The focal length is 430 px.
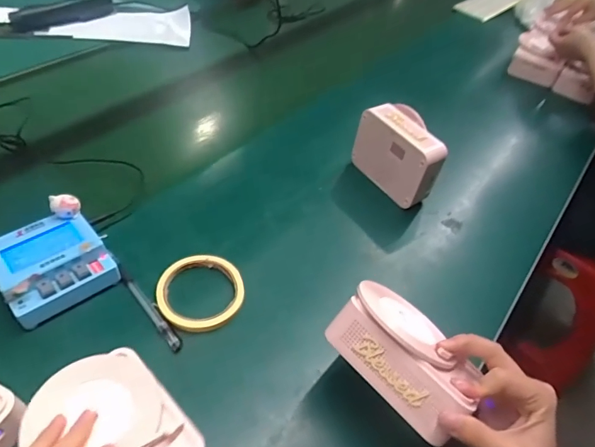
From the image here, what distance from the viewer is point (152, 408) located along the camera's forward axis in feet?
1.180

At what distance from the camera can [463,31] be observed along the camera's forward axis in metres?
1.105

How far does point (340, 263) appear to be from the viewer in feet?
1.823

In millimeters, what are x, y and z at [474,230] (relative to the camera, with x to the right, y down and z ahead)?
(380, 15, 920)

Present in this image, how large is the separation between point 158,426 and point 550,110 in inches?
35.07

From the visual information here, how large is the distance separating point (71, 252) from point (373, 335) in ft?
1.049

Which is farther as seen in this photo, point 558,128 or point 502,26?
point 502,26

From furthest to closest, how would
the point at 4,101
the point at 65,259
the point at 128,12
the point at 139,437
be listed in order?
the point at 128,12, the point at 4,101, the point at 65,259, the point at 139,437

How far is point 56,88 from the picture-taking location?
30.23 inches

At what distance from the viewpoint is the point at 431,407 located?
31.7 centimetres

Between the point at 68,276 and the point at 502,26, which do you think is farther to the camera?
the point at 502,26

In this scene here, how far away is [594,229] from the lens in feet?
3.097

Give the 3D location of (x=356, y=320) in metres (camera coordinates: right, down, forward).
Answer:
(0.048, 0.080, 0.354)

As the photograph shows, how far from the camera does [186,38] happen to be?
90.1 cm

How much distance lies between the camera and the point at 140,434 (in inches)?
13.49

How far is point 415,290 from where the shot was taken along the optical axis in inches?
22.29

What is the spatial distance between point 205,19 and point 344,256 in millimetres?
712

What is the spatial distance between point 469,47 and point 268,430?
104.2 cm

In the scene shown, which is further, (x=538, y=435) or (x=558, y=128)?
(x=558, y=128)

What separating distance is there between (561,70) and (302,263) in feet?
2.398

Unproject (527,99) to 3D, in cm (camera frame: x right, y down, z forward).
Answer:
(49.4, -26.4, 92.2)

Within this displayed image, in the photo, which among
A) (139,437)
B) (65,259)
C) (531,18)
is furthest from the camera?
(531,18)

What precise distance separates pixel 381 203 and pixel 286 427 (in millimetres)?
344
